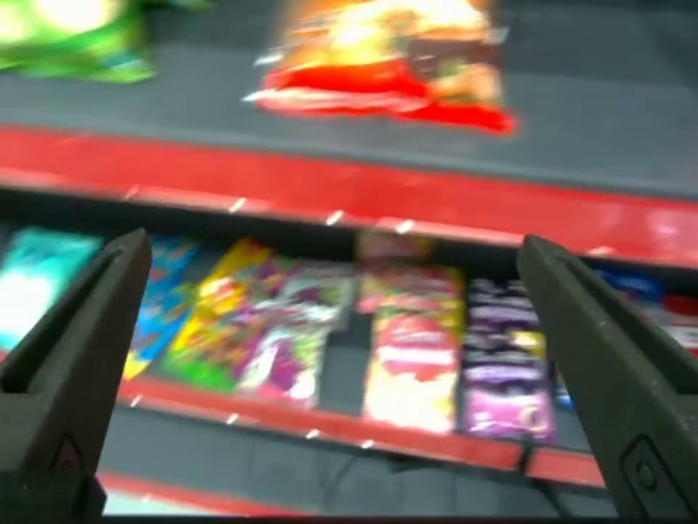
- Report the depth value at point (578, 152).
A: 22 cm
B: 34 cm
- B
- What distance separates point (605, 415) from the camera?
A: 10 cm
B: 4 cm
- A
- Estimate how far from the lens point (281, 268) is.
A: 37 cm
B: 75 cm
- B
- Please tell me the depth of point (393, 271) as seen from the camera.
A: 110 cm
B: 76 cm
C: 52 cm
- B
- how far between point (166, 363) and point (578, 152)
A: 35 cm
B: 84 cm
C: 54 cm
- C
